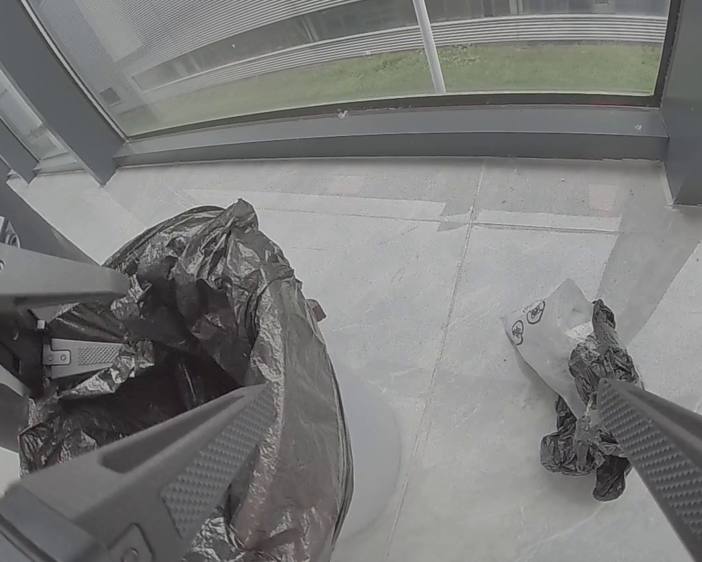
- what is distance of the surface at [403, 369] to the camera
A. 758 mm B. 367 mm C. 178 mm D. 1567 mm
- B
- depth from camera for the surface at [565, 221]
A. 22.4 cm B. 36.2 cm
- B
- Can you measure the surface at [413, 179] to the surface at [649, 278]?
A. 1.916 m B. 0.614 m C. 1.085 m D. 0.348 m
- D
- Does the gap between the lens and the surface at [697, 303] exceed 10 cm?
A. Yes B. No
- A
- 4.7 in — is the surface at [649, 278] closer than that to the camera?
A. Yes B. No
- B
